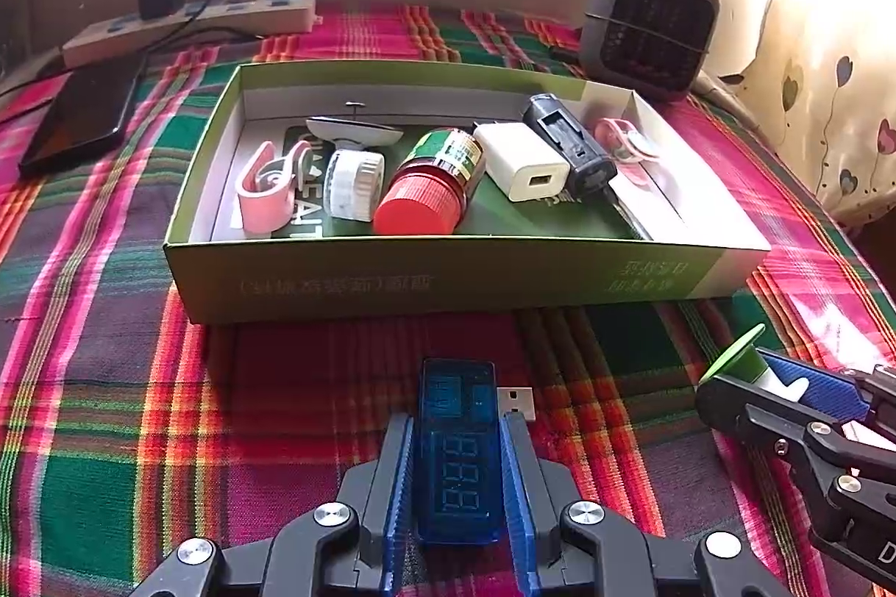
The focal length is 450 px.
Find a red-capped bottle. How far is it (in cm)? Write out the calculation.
Position in the image: (431, 169)
Edges: (396, 171), (466, 204)
Size in the image = √((466 − 396)² + (204 − 171)²) = 77 px
Physical size ≈ 2.9 cm
Distance = focal length × physical size / size in the image = 450 × 2.9 / 77 = 16.9 cm
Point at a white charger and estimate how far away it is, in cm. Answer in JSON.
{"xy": [524, 169], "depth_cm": 19.4}
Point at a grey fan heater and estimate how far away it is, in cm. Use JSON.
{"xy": [649, 19], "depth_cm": 30.2}
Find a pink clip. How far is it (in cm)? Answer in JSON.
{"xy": [266, 179], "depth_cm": 16.8}
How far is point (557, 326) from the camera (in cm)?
16.7
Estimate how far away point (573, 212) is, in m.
0.212
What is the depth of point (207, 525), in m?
0.102
